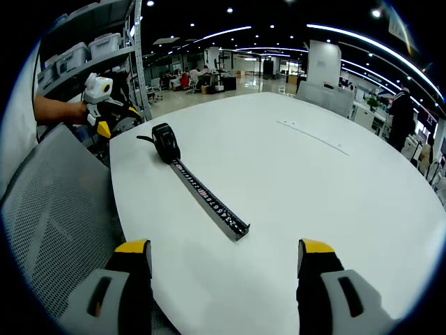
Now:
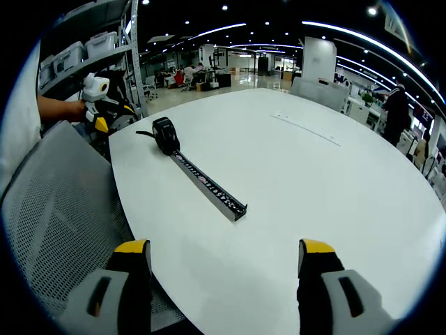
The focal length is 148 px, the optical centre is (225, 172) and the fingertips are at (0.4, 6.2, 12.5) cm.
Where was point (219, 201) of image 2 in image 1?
[220, 218]
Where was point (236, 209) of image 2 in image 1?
[238, 229]
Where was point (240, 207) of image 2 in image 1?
[242, 226]
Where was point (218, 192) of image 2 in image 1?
[219, 209]
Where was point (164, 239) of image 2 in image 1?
[164, 247]
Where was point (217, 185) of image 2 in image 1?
[218, 201]
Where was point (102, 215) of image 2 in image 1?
[99, 223]
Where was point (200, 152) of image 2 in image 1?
[201, 158]
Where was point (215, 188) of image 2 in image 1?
[216, 204]
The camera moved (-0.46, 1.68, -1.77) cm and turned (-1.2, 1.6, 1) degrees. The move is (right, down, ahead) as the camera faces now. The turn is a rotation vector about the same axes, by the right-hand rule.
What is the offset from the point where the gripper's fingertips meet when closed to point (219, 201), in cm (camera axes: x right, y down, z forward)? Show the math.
Same point in image 1: (220, 218)
Lens distortion: small
Corrected for the turn = (220, 218) rotated by (1.2, -1.6, -1) degrees = (217, 215)
Disparity in y = 215 - 201 = 14 px
Pixels from centre = 215 - 172 = 43 px
Depth = (focal length · move down - pixels from centre · move ahead) / disparity = (148 · 1.68 - 43 · (-1.77)) / 14 = (248.64 - (-76.11)) / 14 = 324.75 / 14 = 23.2 cm
Right of the camera = (x - centre x) · depth / focal length = (219 - 225) · 23.2 / 148 = -0.9 cm
Down from the camera = (y - centre y) · depth / focal length = (201 - 172) · 23.2 / 148 = 4.5 cm
From the fingertips = (right, down, depth) - fingertips = (-0.9, 4.5, 23.2) - (0.4, 6.2, 12.5) = (-1.3, -1.7, 10.7) cm
Would the fingertips close on that exact spot? no
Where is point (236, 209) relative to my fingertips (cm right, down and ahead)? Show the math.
Same point in image 1: (238, 229)
Lens distortion: too large to triangulate
Estimated depth ≈ 21.8 cm
Right of the camera ≈ 1.6 cm
Down from the camera ≈ 5.6 cm
From the fingertips = (right, down, depth) - fingertips = (1.6, 5.6, 21.8) - (0.4, 6.2, 12.5) = (1.2, -0.6, 9.3) cm
Would the fingertips close on that exact spot? no
